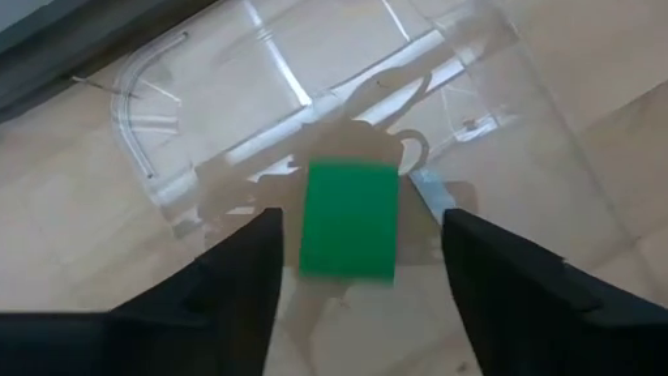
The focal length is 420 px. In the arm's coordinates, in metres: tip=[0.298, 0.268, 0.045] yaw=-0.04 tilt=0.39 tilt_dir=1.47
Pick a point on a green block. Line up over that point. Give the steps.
Green block: pixel (350, 226)
Going straight down, the gripper lands at: (354, 225)
Gap right in the picture ≈ -0.001 m
Gap up in the picture ≈ 0.000 m
Picture right, in the arm's axes = (cos(yaw), sin(yaw)) = (cos(-0.04), sin(-0.04)) = (0.999, -0.040)
Picture up, in the arm's axes = (-sin(yaw), cos(yaw)) = (0.040, 0.999)
Move = gap right * picture right + gap up * picture up = -0.001 * (0.999, -0.040) + 0.000 * (0.040, 0.999) = (-0.001, 0.000) m
Target = tip + move = (0.298, 0.268) + (-0.001, 0.000) = (0.297, 0.268) m
Distance to move = sqrt((-0.001)^2 + 0.000^2) = 0.001 m
Lined up to begin with (within 0.02 m)? 0.001 < 0.02, so yes
